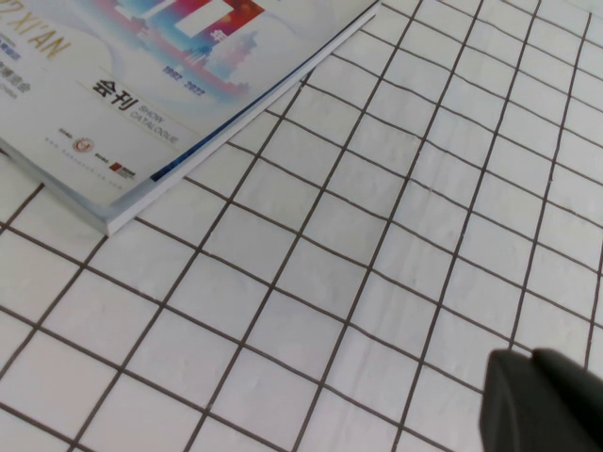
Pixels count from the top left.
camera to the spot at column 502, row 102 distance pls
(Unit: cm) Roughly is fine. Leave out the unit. 44
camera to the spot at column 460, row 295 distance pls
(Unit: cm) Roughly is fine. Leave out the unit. 35
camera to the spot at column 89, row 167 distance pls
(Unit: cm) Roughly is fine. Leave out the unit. 34
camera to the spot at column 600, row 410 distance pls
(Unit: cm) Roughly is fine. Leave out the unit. 9
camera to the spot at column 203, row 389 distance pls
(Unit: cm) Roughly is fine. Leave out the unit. 29
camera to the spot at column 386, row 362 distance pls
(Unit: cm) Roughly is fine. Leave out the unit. 32
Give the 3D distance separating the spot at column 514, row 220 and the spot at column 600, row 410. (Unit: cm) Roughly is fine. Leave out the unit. 32
